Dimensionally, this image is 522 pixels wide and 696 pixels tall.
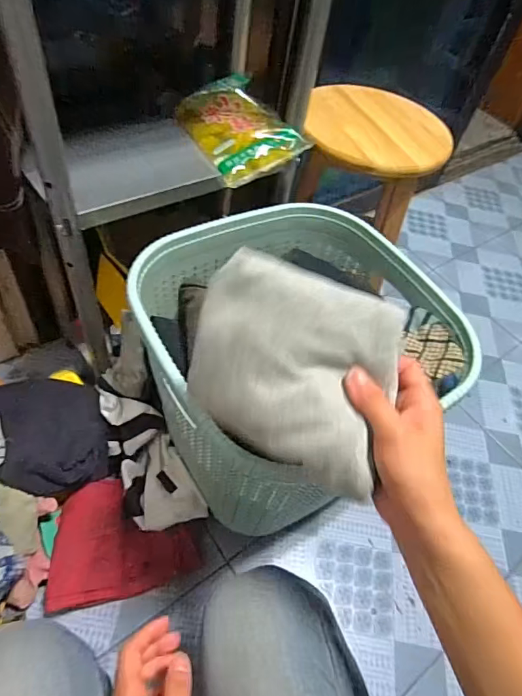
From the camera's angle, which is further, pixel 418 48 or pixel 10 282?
pixel 418 48

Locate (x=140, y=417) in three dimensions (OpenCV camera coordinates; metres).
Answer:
(-0.187, 0.109, 0.714)

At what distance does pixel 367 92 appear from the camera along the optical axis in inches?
33.91

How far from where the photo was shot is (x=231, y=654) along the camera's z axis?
39.1 cm

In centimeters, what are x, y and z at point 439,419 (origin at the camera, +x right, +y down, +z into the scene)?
(12.6, 5.0, 32.1)

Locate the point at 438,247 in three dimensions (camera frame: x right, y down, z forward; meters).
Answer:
(0.508, -0.287, 1.307)

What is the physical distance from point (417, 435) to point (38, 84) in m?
0.466

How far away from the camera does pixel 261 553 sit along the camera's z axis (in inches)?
29.75

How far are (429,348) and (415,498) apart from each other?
37.1 cm

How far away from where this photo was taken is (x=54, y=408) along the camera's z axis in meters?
0.693

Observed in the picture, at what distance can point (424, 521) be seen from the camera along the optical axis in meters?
0.298

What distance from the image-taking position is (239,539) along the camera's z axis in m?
0.749

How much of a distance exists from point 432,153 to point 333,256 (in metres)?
0.228

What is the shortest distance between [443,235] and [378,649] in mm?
1084

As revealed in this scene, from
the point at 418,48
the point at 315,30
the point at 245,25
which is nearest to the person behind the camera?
the point at 315,30

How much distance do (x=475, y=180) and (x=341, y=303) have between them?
1483 millimetres

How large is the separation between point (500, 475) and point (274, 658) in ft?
2.248

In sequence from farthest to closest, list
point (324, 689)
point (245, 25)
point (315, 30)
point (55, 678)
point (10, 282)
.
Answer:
point (10, 282) → point (245, 25) → point (315, 30) → point (324, 689) → point (55, 678)

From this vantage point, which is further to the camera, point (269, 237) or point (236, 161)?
point (269, 237)

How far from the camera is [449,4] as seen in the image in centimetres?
119.6

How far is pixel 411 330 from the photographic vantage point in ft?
2.151

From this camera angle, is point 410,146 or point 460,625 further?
point 410,146

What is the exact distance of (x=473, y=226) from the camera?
138.5 centimetres
